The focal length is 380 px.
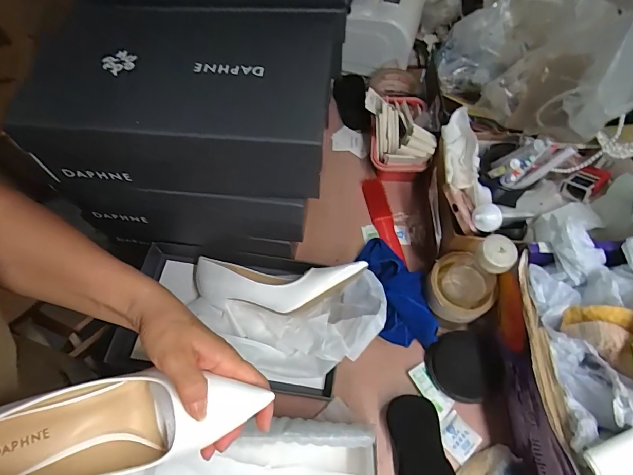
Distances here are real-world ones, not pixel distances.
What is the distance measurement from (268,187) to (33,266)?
22.6cm

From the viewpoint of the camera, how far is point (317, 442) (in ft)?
1.342

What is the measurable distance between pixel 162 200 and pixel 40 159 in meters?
0.121

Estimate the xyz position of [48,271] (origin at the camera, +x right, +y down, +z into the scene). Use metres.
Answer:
(-0.233, 0.030, 0.340)

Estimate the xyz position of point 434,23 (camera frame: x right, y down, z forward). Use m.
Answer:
(0.262, -0.470, 0.839)

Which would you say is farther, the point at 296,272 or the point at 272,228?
the point at 296,272

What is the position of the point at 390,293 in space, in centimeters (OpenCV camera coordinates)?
(10.2, 7.7, 51.7)

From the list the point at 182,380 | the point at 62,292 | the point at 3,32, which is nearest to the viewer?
the point at 182,380

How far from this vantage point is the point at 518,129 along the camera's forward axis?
57.0 centimetres

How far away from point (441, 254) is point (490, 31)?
0.375 m

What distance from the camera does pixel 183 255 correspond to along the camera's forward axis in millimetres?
602

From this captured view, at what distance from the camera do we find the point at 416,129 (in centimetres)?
60.8

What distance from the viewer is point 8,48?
126.9cm

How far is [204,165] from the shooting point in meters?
0.397

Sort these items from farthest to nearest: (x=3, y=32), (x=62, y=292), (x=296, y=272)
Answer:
(x=3, y=32) > (x=296, y=272) > (x=62, y=292)

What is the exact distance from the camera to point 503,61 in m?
0.598

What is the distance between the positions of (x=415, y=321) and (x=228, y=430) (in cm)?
30.2

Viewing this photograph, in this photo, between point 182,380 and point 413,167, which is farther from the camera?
point 413,167

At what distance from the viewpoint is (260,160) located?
384mm

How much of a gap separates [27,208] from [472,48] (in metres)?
0.645

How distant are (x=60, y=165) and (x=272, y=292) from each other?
0.278 metres

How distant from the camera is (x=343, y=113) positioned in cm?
72.2

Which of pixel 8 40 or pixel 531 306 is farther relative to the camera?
pixel 8 40
